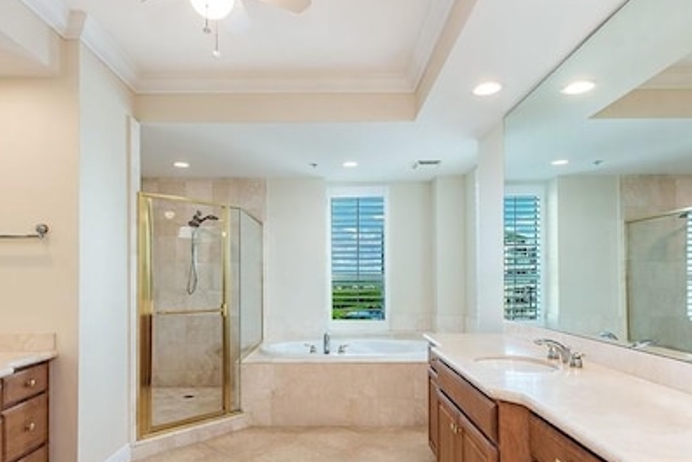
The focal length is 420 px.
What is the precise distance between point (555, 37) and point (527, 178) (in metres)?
0.87

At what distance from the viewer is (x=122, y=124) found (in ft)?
9.43

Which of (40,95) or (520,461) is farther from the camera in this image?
(40,95)

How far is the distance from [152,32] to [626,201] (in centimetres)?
259

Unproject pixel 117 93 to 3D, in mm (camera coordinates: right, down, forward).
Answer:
(-1515, -884, 2816)

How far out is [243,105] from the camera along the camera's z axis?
3057 mm

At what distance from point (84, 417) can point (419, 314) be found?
133 inches

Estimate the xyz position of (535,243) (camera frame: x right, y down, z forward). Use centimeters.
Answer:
(114, 9, 255)

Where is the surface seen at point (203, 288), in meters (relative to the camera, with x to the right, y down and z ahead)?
(-1.30, 0.54, 3.65)

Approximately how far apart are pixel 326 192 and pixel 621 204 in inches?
130

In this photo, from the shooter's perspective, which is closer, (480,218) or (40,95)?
(40,95)

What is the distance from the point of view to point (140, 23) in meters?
2.42

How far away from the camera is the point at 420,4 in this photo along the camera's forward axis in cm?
228

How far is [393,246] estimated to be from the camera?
4.77 meters

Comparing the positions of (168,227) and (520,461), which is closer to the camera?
(520,461)

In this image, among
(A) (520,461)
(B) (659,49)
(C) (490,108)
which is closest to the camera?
(A) (520,461)

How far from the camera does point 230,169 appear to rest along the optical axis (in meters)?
4.32

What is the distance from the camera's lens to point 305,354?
375 cm

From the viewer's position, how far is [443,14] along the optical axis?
7.30 feet

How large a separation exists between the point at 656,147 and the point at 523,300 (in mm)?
1299

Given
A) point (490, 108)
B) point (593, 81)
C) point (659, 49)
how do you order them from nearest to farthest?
point (659, 49)
point (593, 81)
point (490, 108)

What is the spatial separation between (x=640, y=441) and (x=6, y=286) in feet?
9.36

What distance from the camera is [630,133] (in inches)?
71.2
